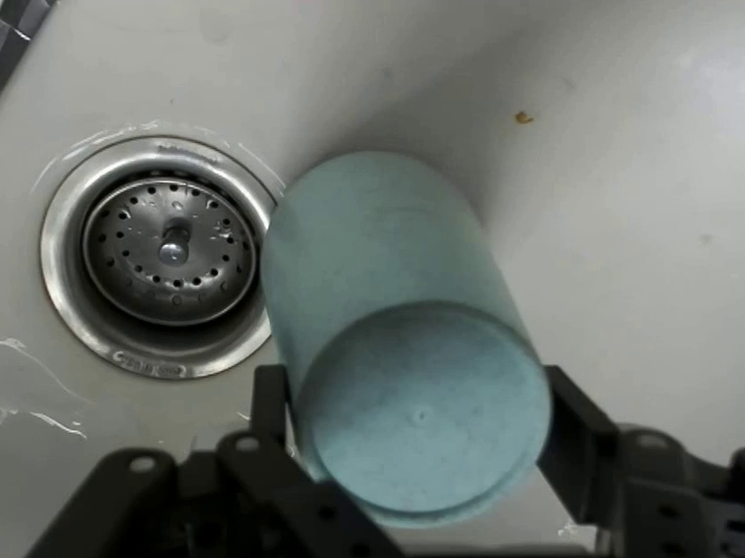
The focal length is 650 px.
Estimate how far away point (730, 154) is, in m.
0.293
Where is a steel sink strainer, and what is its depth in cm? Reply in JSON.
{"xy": [154, 226], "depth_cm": 31.6}
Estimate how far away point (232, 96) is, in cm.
28.4
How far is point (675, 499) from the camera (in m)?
0.098
